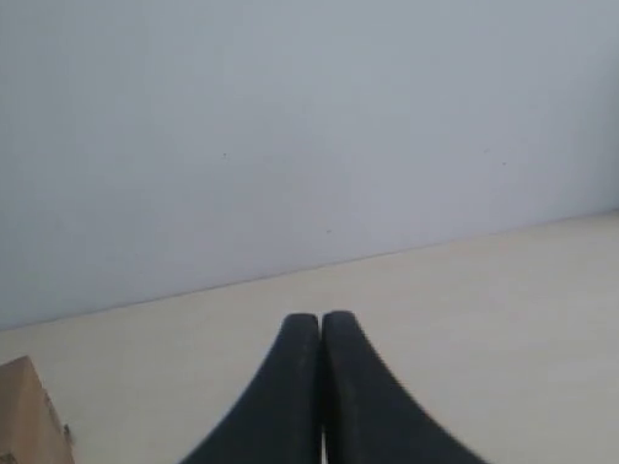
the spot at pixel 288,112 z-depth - 66 centimeters
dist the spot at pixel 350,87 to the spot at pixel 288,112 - 7 centimeters
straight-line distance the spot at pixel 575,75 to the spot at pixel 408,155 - 18 centimeters
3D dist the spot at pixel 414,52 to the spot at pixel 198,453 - 59 centimeters
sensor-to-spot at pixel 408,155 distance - 66 centimeters
